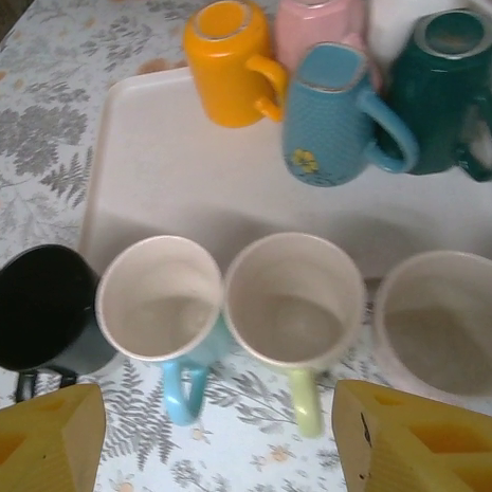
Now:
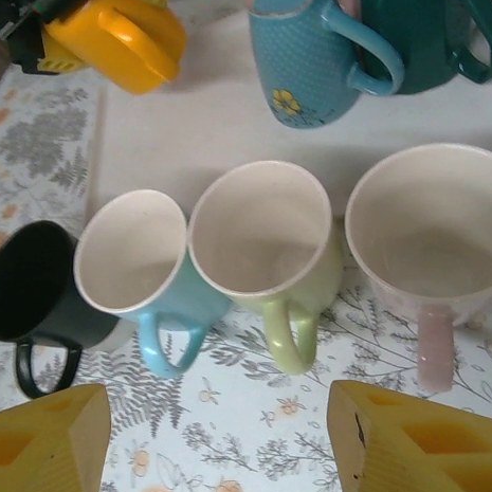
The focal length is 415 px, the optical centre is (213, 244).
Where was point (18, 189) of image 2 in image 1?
[2, 185]
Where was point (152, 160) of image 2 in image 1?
[158, 184]
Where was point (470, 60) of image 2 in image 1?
[472, 159]
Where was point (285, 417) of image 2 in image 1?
[275, 463]
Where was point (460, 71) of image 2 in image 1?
[463, 166]
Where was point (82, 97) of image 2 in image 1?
[82, 99]
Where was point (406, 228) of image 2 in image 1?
[410, 307]
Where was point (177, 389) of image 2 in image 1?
[168, 424]
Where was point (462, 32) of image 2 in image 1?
[471, 135]
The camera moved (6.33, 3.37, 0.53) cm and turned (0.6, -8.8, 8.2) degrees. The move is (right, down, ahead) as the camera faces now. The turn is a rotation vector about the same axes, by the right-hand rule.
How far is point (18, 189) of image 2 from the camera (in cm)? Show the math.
Match in image 1: (2, 185)
Lens distortion: small
With the camera's turn undone = (2, 185) rotated by (-0.6, 8.8, -8.2) degrees = (72, 217)
Parallax in x = 72 - 18 = 54 px
Pixels from centre = 72 - 213 = -141 px
Depth = (focal length * move right - pixels from centre * move ahead) / parallax = (415 * 6.33 - (-141) * 0.53) / 54 = (2626.95 - (-74.73)) / 54 = 2701.68 / 54 = 50.0 cm
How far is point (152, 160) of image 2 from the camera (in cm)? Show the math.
Match in image 1: (158, 184)
Lens distortion: small
With the camera's turn undone = (158, 184) rotated by (-0.6, 8.8, -8.2) degrees = (214, 193)
Parallax in x = 214 - 152 = 62 px
Pixels from centre = 214 - 213 = 1 px
Depth = (focal length * move right - pixels from centre * move ahead) / parallax = (415 * 6.33 - 1 * 0.53) / 62 = (2626.95 - 0.53) / 62 = 2626.42 / 62 = 42.4 cm
